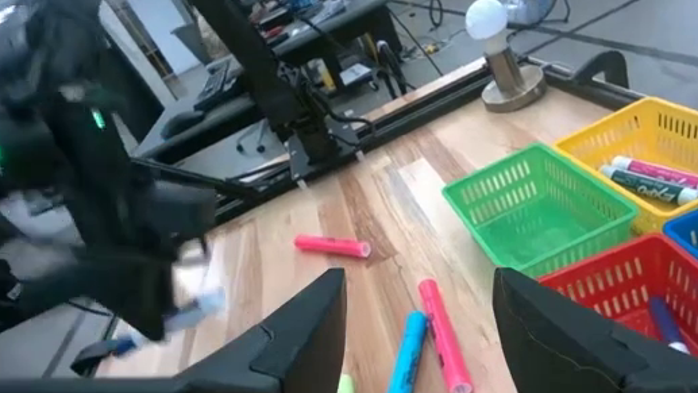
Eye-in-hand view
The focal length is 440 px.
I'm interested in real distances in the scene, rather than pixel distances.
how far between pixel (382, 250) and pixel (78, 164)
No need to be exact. 30cm
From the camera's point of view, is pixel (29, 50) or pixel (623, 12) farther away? Pixel (623, 12)
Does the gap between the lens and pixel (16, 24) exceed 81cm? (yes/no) No
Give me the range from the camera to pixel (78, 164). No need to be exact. 35cm
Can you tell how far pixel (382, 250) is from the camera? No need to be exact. 50cm
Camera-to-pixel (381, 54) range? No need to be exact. 152cm
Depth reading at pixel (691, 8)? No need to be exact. 259cm
